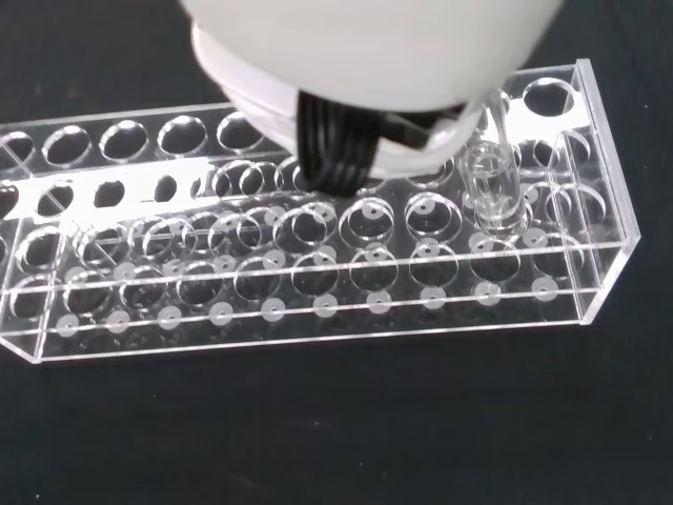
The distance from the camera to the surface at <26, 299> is 29 centimeters.
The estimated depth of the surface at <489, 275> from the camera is 28 centimeters.
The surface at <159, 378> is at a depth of 28 centimeters.
